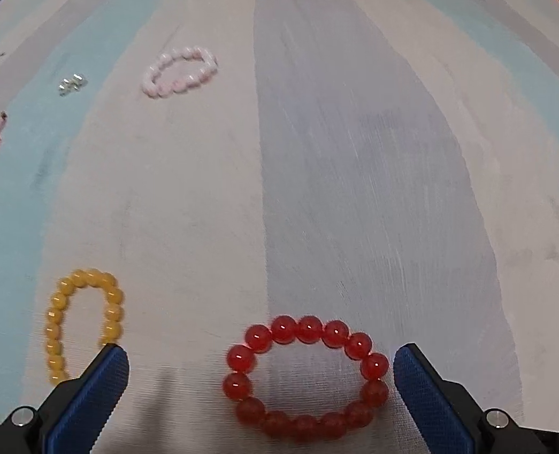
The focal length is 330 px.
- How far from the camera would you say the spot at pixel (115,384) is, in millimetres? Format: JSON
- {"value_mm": 99}
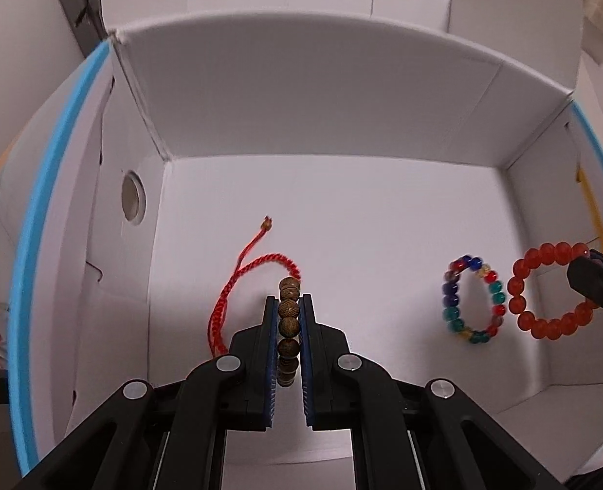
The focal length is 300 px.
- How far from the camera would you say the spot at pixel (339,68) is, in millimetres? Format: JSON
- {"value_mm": 152}
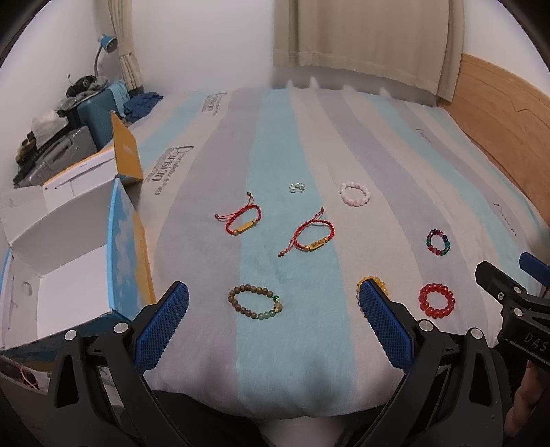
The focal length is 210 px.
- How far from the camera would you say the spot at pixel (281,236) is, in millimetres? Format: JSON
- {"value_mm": 340}
